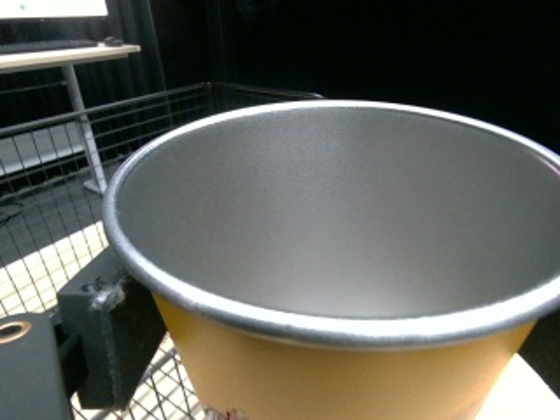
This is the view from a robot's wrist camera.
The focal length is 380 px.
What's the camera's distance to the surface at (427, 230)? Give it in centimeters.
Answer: About 8.9 cm from the camera.
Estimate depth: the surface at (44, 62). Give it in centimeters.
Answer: Maybe 141.8 cm.
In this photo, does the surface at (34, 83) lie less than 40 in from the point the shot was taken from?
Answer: no
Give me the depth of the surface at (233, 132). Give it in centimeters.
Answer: Its depth is about 8.2 cm.
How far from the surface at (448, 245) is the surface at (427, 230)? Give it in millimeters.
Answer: 6 mm or so.
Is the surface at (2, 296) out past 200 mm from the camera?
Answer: yes
